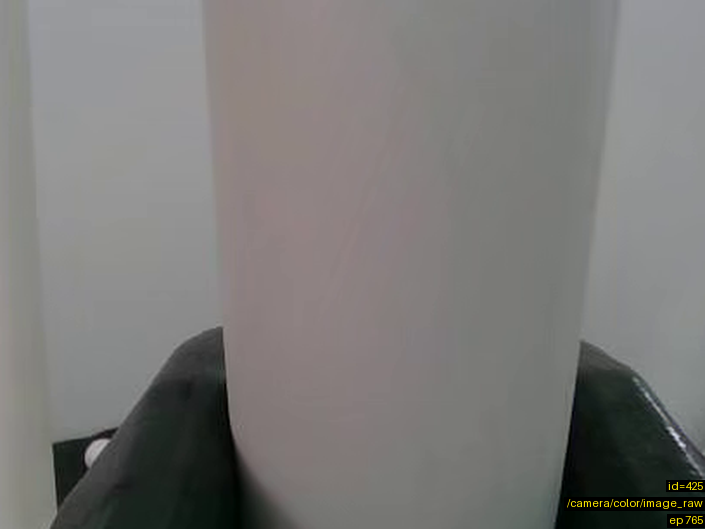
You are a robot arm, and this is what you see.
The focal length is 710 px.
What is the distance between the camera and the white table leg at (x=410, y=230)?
2.2 in

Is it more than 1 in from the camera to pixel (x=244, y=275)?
yes

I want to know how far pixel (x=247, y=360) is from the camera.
2.5 in

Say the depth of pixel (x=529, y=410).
2.3 in

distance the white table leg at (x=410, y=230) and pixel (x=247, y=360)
0.8 in

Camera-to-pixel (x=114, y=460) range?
2.3 in

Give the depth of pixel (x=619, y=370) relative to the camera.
2.8 in

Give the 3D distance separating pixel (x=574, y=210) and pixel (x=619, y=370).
0.8 in

